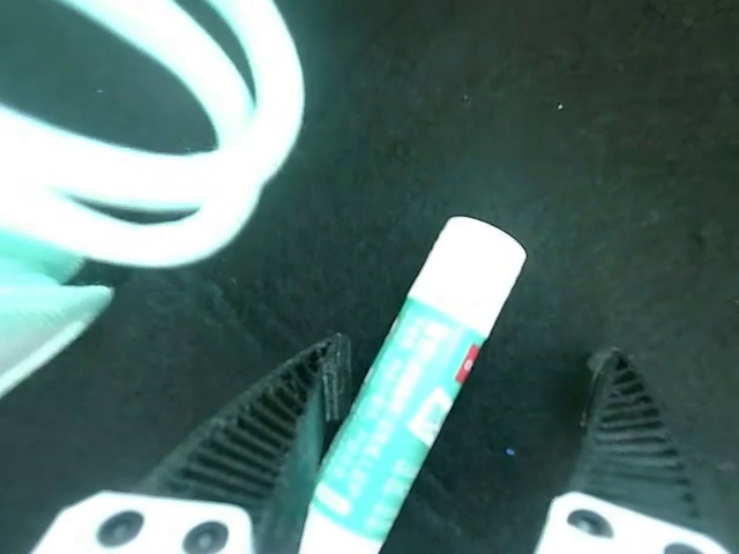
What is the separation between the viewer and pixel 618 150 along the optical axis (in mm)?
163

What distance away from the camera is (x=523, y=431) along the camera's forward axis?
146mm

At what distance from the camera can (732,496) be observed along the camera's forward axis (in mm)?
131

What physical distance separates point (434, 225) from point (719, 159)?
86 millimetres

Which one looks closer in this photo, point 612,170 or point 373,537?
point 373,537

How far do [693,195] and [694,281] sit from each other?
2.6cm

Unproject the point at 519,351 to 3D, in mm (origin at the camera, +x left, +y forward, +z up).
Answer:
(-45, 152, -24)

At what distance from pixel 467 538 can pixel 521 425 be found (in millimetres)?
33

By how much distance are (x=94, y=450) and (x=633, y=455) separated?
15.8 centimetres

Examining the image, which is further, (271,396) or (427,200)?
(427,200)

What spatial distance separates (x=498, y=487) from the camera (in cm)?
14.3

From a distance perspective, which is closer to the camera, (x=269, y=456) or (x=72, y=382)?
(x=269, y=456)

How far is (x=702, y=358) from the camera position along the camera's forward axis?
0.466ft

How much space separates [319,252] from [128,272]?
0.070 meters

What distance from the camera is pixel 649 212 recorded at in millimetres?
156

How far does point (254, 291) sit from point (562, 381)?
0.099 m

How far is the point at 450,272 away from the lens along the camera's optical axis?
141 millimetres

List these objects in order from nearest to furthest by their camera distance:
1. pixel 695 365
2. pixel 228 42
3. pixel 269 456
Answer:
pixel 269 456
pixel 695 365
pixel 228 42

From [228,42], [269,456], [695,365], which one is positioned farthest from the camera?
[228,42]

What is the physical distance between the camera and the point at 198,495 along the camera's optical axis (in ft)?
0.280

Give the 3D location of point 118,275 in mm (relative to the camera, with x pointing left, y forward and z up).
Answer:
(88, 187, -2)

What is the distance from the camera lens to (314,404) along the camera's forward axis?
0.370 ft

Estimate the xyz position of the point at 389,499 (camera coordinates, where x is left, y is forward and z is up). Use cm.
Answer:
(-0.6, 11.7, -5.1)
